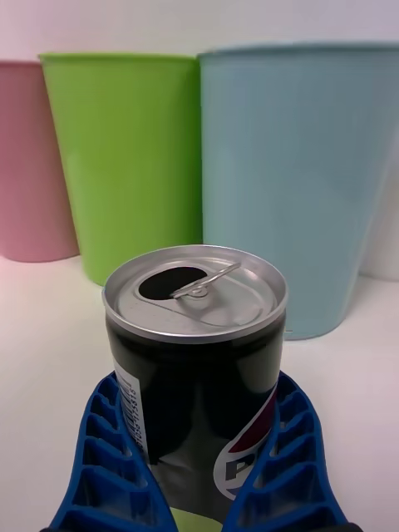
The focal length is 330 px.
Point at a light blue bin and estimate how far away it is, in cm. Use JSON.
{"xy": [295, 160], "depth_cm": 21.5}
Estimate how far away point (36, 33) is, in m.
0.434
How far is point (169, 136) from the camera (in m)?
0.285
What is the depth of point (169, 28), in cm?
36.3
